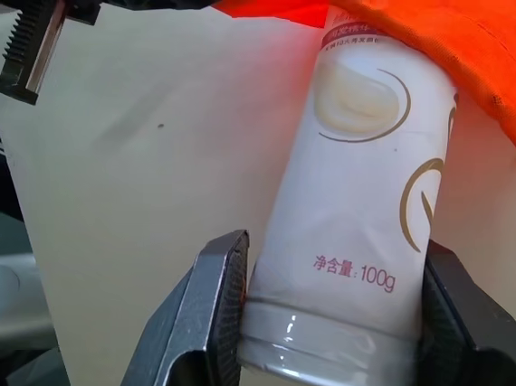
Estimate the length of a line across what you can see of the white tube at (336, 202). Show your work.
True size ≈ 3.6 cm
Endpoints: (278, 193), (431, 218)
Size in the image = √((431 − 278)² + (218 − 193)²) = 155 px
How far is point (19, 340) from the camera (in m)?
0.298
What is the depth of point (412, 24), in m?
0.093
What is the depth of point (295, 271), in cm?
7.4
